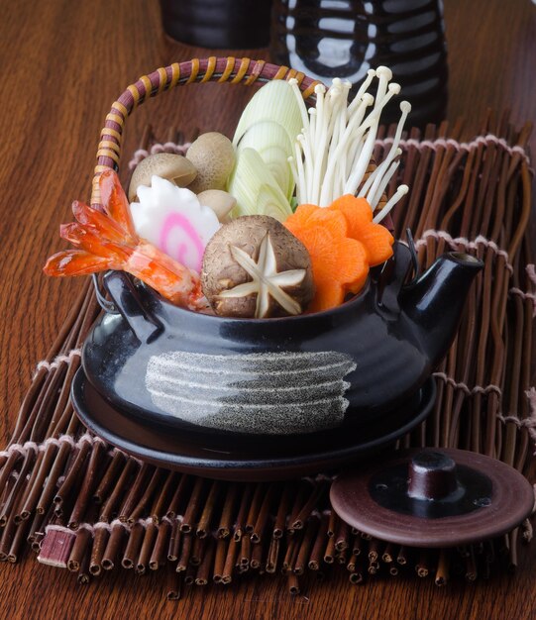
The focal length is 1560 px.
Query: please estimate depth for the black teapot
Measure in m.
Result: 0.555 meters
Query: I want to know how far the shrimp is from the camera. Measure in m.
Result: 0.590 meters
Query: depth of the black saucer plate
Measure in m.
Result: 0.560 meters
